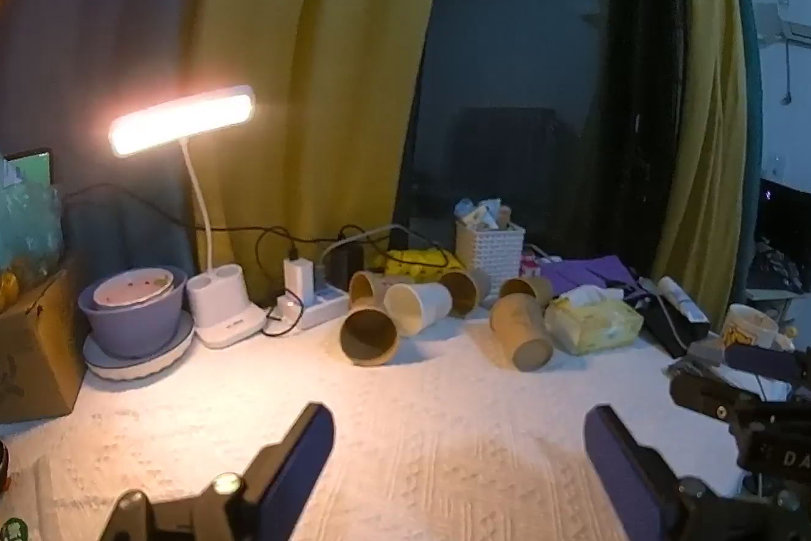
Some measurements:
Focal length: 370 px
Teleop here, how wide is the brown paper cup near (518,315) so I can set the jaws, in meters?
0.058 m or so.
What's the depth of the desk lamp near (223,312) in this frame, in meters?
The desk lamp near (223,312) sits about 0.441 m away.
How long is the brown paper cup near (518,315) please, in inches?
Maybe 4.0 in.
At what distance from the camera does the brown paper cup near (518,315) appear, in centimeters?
Around 44.9 cm.
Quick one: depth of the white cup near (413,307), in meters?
0.476 m from the camera.
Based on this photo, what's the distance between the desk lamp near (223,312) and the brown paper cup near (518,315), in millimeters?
The distance is about 395 mm.
